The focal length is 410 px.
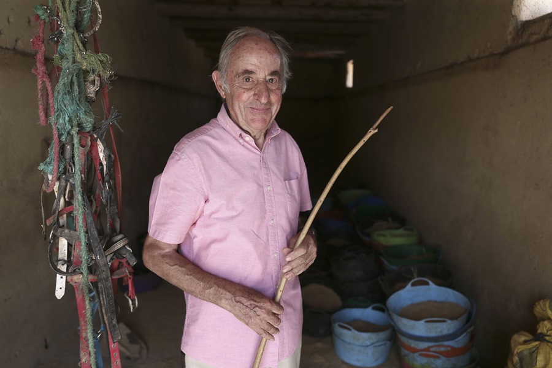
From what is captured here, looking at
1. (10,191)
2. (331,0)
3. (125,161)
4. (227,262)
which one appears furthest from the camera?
(331,0)

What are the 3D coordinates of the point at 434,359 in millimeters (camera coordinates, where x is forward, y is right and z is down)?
(2723, 1053, 1163)

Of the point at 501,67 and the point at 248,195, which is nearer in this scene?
the point at 248,195

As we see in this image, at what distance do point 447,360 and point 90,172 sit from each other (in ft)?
8.15

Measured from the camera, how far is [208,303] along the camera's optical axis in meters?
1.45

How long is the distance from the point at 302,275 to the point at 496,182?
190 centimetres

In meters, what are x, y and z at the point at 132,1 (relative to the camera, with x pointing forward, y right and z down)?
(4.76, -1.66, -2.12)

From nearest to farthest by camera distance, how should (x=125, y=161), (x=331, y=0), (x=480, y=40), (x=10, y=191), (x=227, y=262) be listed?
(x=227, y=262) → (x=10, y=191) → (x=480, y=40) → (x=125, y=161) → (x=331, y=0)

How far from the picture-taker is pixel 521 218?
2543 mm

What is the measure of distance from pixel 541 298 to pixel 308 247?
1.66 metres

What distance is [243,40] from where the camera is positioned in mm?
1504

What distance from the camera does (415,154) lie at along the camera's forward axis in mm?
4539

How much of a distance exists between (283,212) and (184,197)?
39 cm

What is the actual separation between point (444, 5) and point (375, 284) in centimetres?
267

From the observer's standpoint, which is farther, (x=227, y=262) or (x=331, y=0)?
(x=331, y=0)

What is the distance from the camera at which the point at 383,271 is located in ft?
13.6

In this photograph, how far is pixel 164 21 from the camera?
6090mm

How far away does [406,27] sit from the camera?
503 centimetres

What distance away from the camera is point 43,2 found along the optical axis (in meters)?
2.81

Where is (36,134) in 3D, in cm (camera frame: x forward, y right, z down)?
(284, -166, -35)

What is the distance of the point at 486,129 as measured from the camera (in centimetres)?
299

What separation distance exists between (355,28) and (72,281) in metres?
6.44

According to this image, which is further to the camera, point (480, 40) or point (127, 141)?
point (127, 141)
